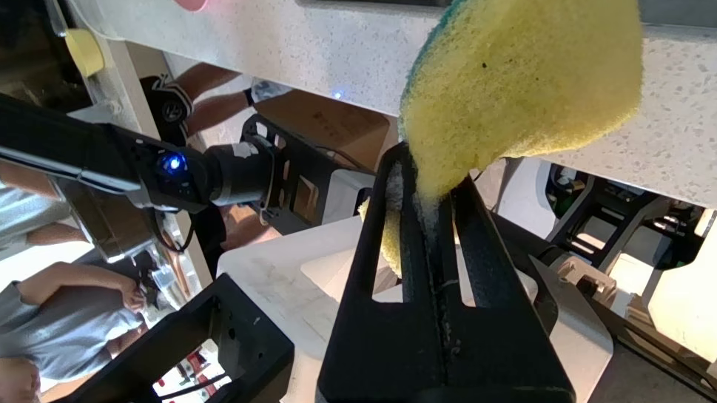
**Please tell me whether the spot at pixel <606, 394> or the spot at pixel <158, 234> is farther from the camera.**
That's the spot at pixel <158, 234>.

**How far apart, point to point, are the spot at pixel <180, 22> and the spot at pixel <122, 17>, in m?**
0.290 m

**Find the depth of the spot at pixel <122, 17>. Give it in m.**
That's 0.942 m.

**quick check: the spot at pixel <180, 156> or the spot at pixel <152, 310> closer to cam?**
The spot at pixel <180, 156> is closer to the camera.

